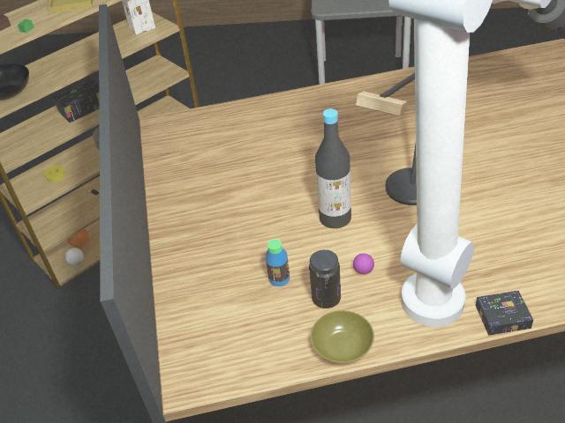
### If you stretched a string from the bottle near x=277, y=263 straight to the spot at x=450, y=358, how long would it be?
1.0m

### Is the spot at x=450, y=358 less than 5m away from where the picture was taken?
Yes

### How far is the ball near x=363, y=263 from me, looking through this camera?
1.4m

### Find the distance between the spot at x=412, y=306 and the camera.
1.4m

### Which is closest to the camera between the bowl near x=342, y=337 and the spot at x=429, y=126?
The spot at x=429, y=126

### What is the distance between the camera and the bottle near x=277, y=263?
1.4m

